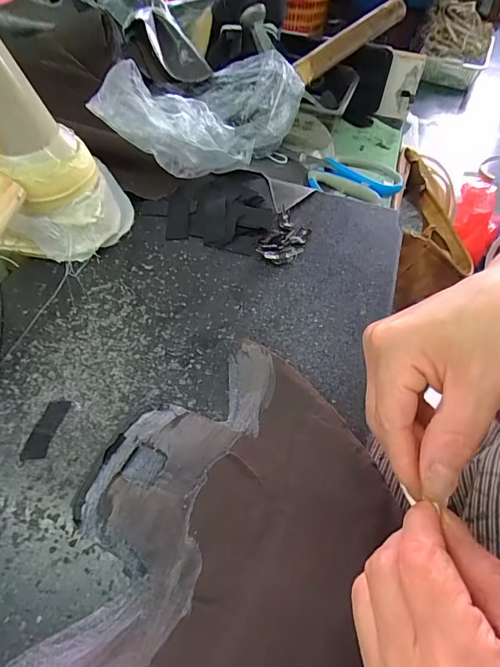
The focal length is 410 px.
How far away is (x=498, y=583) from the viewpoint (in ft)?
0.496

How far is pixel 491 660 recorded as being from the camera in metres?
0.125

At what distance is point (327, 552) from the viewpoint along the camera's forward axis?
0.734 feet

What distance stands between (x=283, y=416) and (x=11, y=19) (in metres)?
0.483

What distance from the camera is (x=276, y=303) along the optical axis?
332 mm

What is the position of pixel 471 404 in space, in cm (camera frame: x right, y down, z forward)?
(9.2, 3.0, 17.0)

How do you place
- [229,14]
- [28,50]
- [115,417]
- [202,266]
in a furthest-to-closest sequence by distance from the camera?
1. [229,14]
2. [28,50]
3. [202,266]
4. [115,417]

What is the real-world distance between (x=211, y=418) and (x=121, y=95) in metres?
0.290

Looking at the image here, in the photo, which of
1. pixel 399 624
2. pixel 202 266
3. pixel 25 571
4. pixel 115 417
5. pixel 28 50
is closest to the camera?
pixel 399 624

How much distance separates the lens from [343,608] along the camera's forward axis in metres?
0.209

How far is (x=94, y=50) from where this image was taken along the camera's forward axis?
1.345 ft

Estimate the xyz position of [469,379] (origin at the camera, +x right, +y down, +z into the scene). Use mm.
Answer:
(92, 19, 172)

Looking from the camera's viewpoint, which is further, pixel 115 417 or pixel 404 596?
pixel 115 417

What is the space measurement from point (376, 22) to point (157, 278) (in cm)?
43.5

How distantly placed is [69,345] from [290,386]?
16.3 cm

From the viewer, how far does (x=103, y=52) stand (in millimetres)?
412

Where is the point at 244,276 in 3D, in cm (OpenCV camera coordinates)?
(-0.5, -4.8, 34.6)

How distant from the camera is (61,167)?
0.969 feet

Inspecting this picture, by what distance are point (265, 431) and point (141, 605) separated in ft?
0.374

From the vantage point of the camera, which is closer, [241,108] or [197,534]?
[197,534]

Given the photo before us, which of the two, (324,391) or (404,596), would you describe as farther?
(324,391)

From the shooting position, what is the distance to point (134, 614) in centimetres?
20.6

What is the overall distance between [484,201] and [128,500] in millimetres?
869
